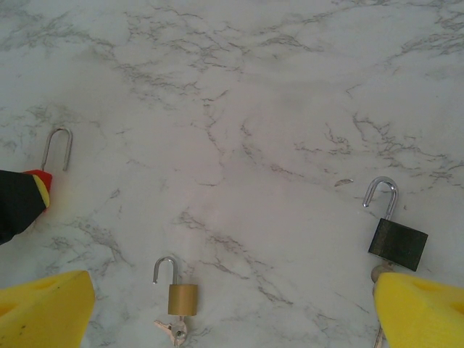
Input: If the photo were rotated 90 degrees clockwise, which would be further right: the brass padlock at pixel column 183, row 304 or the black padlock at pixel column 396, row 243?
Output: the black padlock
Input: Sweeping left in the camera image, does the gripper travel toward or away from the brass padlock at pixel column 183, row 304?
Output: toward
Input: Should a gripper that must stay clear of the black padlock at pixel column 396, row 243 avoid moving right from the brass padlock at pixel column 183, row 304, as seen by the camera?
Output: yes
